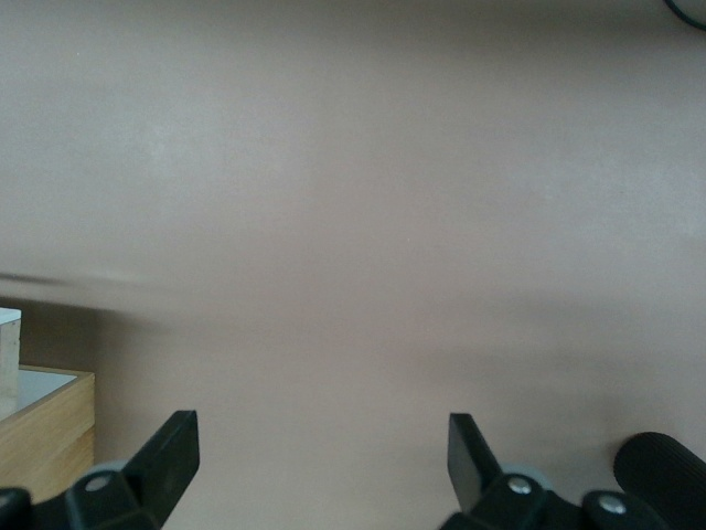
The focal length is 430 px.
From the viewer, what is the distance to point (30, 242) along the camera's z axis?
0.539 meters

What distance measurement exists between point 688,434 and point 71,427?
79.1 centimetres

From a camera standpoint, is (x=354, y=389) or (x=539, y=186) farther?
(x=354, y=389)

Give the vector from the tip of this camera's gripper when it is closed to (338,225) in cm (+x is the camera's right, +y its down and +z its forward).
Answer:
(-1.1, -11.0, 35.9)

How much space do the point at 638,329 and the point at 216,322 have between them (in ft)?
1.752

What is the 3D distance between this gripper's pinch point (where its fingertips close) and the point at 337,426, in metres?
0.428

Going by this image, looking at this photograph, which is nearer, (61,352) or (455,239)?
(455,239)

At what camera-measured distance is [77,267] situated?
542 mm

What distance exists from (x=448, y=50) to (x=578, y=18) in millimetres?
151

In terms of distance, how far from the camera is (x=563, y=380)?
1.789ft

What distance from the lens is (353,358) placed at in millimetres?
548

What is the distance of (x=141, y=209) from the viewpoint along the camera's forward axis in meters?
0.528

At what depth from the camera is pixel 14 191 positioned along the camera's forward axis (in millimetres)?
530

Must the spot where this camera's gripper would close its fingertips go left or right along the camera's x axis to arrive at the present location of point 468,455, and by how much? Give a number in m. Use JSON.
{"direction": "right", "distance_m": 0.043}

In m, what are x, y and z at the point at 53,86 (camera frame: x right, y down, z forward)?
(-0.364, -0.217, 0.509)

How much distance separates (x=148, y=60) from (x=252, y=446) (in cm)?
50.3

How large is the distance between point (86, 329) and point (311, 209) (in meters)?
0.337

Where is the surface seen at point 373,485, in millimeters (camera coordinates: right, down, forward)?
(24, 296, 575)

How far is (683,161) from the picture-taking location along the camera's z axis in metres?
0.502

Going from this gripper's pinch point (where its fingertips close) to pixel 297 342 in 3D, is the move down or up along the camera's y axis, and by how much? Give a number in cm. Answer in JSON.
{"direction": "down", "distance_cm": 3.8}

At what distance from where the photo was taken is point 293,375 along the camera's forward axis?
0.554 metres

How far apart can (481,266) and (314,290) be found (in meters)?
0.208

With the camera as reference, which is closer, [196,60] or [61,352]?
[196,60]

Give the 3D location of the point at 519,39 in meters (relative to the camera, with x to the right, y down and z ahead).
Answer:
(0.188, -0.261, 0.486)

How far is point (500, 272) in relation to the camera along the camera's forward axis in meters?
0.527
